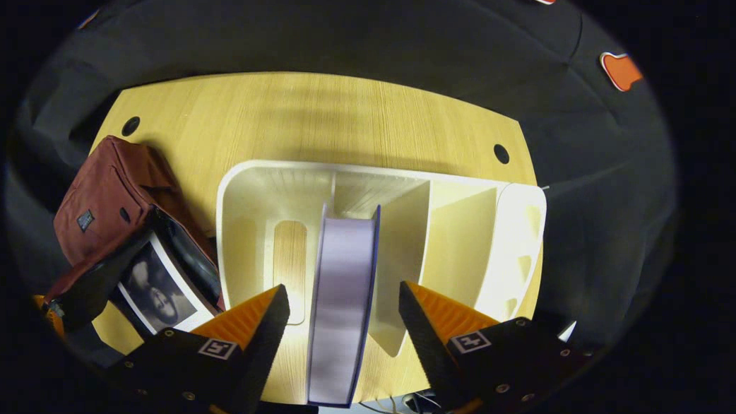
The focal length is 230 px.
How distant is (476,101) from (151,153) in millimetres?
696

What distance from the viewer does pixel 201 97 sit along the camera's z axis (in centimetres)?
31.5

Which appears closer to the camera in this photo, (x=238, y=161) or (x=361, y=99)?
(x=238, y=161)

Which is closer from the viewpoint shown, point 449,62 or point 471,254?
point 471,254

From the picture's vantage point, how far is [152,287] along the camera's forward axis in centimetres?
18.8

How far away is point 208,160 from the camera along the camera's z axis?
0.302 metres

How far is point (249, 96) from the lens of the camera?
0.339 m

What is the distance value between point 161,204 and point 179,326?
0.200m

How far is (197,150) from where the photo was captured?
0.979ft

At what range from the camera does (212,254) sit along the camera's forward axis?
239 millimetres

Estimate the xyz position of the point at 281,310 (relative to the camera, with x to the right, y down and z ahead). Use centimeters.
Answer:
(-5.3, 7.7, 12.5)

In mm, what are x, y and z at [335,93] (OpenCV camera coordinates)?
(-57, -248, 385)

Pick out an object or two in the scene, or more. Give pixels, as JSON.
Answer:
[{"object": "book", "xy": [340, 290]}]

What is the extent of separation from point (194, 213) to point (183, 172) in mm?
88

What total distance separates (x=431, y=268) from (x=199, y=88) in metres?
0.584

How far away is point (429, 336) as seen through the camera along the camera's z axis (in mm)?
93

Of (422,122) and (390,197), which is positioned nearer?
(390,197)

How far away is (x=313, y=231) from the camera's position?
0.322 meters
